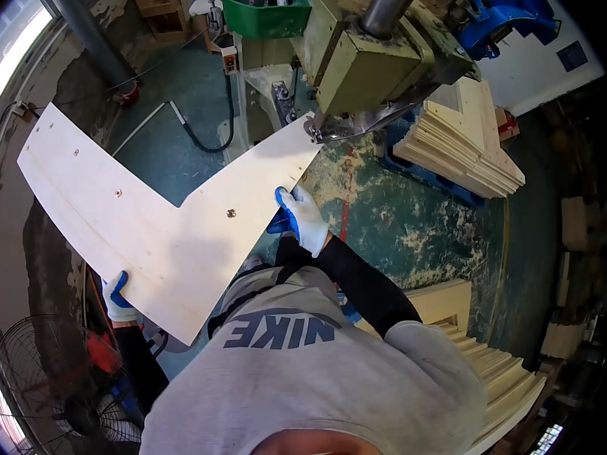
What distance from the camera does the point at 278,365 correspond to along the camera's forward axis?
22.4cm

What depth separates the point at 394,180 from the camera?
162.4 cm

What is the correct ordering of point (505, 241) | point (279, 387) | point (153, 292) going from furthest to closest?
point (505, 241) → point (153, 292) → point (279, 387)

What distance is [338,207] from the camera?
1.517 m

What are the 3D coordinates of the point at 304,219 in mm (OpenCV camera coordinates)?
(2, -14, 403)

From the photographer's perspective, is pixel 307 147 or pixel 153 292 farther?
pixel 307 147

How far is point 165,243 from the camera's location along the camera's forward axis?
0.377 metres

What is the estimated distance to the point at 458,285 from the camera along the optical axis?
4.350 ft

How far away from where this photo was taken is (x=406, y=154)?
1403 millimetres

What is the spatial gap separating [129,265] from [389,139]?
171.1cm

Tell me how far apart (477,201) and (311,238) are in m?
2.213

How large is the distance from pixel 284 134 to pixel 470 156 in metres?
1.396

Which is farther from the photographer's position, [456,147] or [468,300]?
[468,300]

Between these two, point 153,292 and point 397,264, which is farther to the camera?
point 397,264

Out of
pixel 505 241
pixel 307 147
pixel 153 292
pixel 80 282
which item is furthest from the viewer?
pixel 505 241

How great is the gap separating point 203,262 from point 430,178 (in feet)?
5.731

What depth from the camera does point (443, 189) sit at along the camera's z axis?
5.560 feet

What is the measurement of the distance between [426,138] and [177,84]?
177.4 cm

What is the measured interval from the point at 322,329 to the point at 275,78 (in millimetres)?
683

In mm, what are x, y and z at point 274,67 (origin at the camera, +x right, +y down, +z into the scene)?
(-84, -518, 615)

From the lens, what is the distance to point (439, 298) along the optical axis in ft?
4.316

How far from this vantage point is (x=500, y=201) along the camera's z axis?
1.898 meters

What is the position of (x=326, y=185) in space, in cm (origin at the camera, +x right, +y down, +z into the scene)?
(15.6, -27.8, 153.0)
